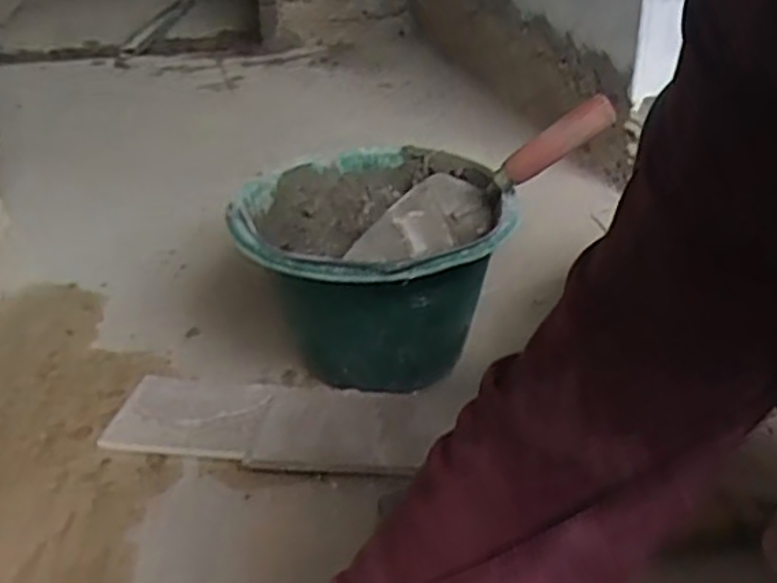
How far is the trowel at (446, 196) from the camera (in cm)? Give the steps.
Edges: (343, 256), (613, 123)
Real size: about 30.4 cm
Size in pixels = sqrt((613 - 343)^2 + (256 - 123)^2) = 301 px
Focal length: about 790 px
Distance from the camera = focal length * real size / size in pixels = 790 * 30.4 / 301 = 79.8 cm
